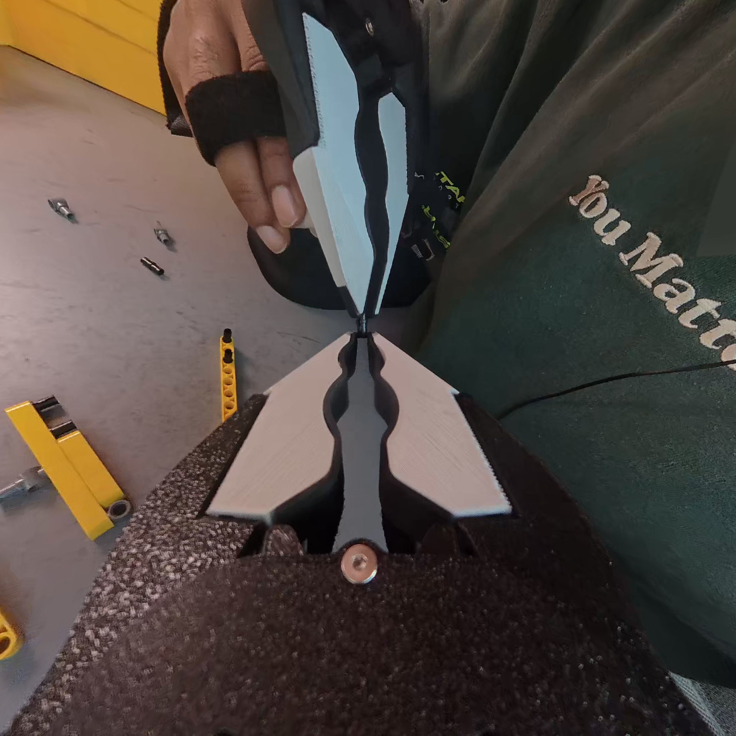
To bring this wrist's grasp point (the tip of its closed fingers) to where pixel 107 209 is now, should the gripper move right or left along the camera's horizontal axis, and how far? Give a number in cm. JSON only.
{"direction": "left", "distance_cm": 19.5}

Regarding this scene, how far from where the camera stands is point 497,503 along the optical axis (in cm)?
6.6

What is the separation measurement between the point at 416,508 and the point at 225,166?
15.3 centimetres

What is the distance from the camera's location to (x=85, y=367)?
6.44 inches

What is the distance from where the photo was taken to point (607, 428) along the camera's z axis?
156 millimetres

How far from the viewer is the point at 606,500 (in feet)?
0.513

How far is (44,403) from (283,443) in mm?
143

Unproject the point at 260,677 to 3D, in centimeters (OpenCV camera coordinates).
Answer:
(-1.4, 4.0, 4.0)

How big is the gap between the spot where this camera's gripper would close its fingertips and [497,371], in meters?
0.091

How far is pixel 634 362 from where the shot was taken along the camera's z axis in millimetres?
151

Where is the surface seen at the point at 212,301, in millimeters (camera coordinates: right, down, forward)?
(-112, -48, 222)

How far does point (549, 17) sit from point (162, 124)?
358mm

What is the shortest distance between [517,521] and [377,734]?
41 millimetres

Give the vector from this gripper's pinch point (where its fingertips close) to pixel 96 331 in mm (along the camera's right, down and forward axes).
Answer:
(-155, -7, 24)

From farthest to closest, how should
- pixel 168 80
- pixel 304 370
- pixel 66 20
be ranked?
pixel 66 20, pixel 168 80, pixel 304 370

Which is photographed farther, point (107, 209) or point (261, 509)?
point (107, 209)

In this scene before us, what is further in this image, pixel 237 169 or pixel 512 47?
pixel 512 47

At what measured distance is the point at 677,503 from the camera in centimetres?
13.9

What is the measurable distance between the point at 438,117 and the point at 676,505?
309mm

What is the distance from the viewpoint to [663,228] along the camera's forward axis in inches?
5.70

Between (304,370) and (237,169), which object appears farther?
(237,169)

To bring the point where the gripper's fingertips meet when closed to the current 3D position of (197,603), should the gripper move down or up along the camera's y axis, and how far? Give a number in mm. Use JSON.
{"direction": "down", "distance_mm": 50}

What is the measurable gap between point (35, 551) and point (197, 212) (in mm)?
256

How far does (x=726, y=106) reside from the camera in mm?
133

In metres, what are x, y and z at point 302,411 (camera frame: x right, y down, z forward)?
(-0.019, 0.013, 0.090)

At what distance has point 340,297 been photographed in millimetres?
264

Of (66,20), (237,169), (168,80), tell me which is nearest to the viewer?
(237,169)
